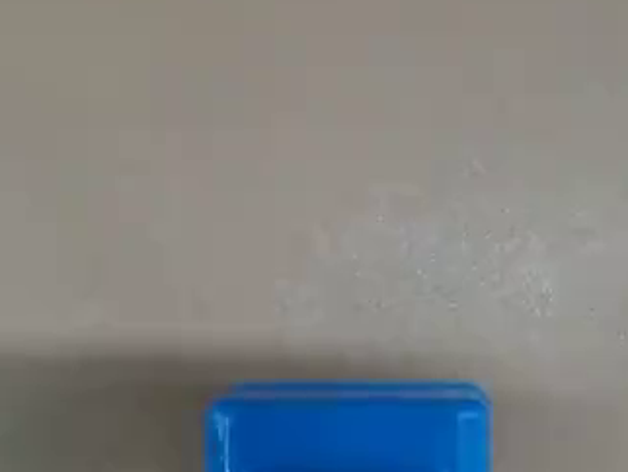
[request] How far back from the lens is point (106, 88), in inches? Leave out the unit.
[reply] 7.1
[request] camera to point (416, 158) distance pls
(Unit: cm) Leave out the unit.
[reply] 17.6
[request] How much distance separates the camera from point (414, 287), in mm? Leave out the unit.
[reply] 171
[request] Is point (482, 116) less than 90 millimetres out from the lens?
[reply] No.
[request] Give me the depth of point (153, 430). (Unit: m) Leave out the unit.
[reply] 0.170
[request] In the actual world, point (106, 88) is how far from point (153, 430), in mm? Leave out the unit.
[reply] 78
